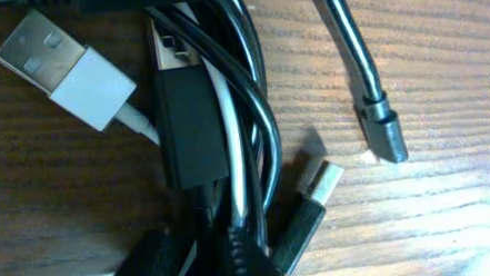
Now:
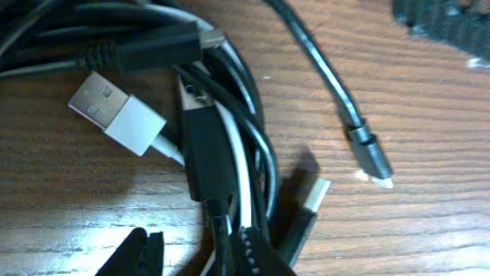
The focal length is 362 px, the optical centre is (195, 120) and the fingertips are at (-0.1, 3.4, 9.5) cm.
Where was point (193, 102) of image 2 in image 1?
[173, 60]
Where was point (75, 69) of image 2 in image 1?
[8, 6]
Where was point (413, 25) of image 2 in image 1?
out of view
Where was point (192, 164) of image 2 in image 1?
[170, 142]
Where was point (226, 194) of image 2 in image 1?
[211, 179]
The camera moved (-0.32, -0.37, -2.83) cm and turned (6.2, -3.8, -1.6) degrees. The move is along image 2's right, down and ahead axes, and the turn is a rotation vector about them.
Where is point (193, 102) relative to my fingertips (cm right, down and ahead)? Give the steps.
Match in image 1: (173, 60)
Lens distortion: small
Without the rotation = (173, 60) rotated by (-6.2, 3.8, 1.6) degrees = (198, 100)
Parallax in x = 198 - 193 = 5 px, too small to triangulate
Depth by eye: about 10.8 cm
Right of the camera = (x - centre x) * depth / focal length = (193 - 195) * 10.8 / 362 = -0.1 cm
Down from the camera = (y - centre y) * depth / focal length = (102 - 120) * 10.8 / 362 = -0.5 cm
Offset = (right, down, depth) - fingertips = (-0.1, -0.5, 10.8) - (-0.1, 3.4, 9.5) = (0.0, -3.9, 1.3) cm
Between the fingers? no
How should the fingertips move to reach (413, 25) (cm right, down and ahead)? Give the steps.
Match in image 1: out of view, so can't triangulate
Depth by eye: about 10.4 cm
Right of the camera = (x - centre x) * depth / focal length = (413 - 195) * 10.4 / 362 = 6.3 cm
Down from the camera = (y - centre y) * depth / focal length = (25 - 120) * 10.4 / 362 = -2.7 cm
Offset = (right, down, depth) - fingertips = (6.3, -2.7, 10.4) - (-0.1, 3.4, 9.5) = (6.4, -6.1, 0.9) cm
Between the fingers? no
